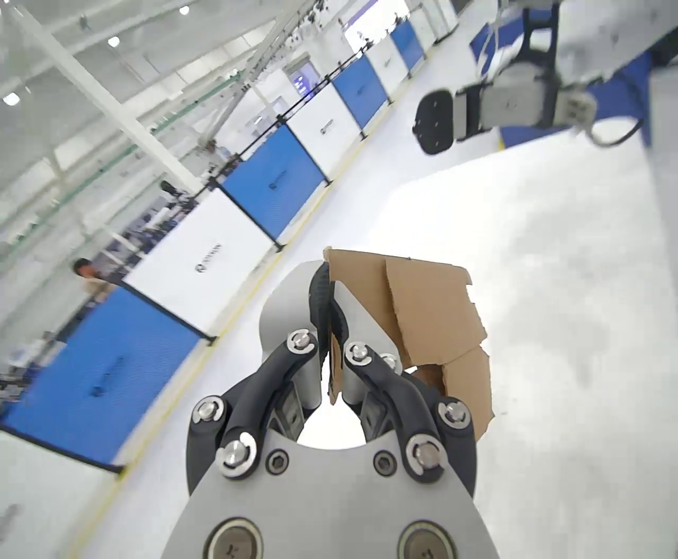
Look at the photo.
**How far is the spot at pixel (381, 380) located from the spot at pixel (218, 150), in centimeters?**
Looks like 647.0 centimeters.

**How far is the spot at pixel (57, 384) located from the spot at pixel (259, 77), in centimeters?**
Looks like 652.5 centimeters.

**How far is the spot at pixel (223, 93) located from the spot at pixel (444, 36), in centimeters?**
Looks like 503.6 centimeters.

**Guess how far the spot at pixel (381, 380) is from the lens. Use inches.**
Approximately 3.1 inches.

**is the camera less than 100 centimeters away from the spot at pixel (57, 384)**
no

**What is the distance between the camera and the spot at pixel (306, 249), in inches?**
About 111.0 inches.

